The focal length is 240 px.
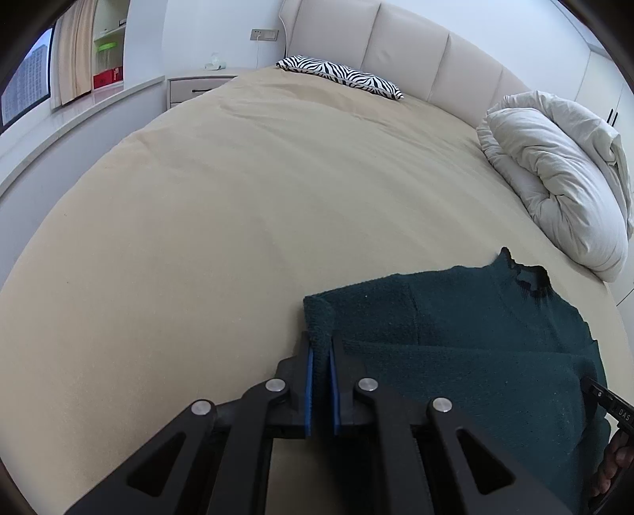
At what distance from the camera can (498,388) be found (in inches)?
4.34

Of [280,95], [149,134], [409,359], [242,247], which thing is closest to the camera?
[409,359]

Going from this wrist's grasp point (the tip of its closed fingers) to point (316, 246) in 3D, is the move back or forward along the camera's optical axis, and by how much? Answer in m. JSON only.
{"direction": "forward", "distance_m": 0.032}

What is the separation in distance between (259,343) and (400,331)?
2.95 inches

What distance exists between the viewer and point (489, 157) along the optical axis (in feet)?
2.07

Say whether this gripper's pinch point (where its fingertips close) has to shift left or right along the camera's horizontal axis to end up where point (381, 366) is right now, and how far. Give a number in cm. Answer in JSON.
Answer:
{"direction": "right", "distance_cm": 3.2}

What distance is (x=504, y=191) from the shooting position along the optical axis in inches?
17.03

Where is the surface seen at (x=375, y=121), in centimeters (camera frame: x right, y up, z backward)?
(12.4, 32.5, -43.2)

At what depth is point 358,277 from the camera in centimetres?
15.4

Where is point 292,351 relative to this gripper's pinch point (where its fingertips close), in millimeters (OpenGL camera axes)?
(-12, -4, 15)

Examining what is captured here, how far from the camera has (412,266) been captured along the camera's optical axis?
173 millimetres

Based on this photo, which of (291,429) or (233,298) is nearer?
(291,429)

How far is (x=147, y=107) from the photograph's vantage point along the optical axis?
0.85 m

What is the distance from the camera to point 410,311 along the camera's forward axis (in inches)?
5.25

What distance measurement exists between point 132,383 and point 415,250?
210 mm

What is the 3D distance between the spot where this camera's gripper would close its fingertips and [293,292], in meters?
0.03

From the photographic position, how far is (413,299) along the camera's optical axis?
139mm

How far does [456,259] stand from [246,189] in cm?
19.4

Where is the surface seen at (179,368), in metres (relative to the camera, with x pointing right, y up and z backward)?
(-0.065, -0.044, -0.095)

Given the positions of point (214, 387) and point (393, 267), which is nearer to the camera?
point (214, 387)

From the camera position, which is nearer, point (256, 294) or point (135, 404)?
point (135, 404)

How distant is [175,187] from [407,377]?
0.21 m

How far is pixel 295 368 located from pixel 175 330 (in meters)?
0.07

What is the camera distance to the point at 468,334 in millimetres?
137

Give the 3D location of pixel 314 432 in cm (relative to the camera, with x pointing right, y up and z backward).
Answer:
(-0.1, -7.1, -9.3)

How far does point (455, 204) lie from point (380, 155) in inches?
4.84

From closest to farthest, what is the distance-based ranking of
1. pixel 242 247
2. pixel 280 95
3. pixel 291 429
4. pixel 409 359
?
pixel 291 429, pixel 409 359, pixel 242 247, pixel 280 95
